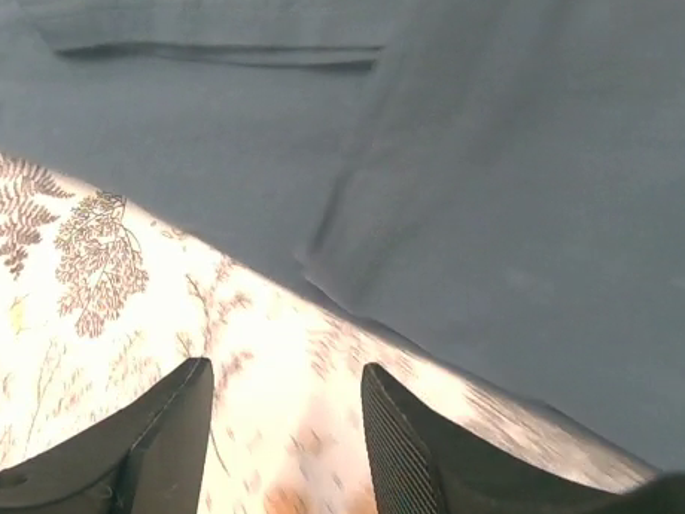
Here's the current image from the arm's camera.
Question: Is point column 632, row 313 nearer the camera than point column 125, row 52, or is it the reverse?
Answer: I'd say point column 632, row 313.

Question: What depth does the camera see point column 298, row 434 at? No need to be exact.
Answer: The depth is 228 millimetres.

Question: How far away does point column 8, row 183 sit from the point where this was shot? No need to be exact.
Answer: Estimated at 289 millimetres.

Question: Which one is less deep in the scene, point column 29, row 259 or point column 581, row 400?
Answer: It looks like point column 581, row 400 is nearer.

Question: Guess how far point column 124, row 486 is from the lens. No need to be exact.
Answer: Looks like 70 millimetres.

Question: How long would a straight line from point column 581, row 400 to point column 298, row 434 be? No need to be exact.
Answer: Estimated: 104 millimetres.

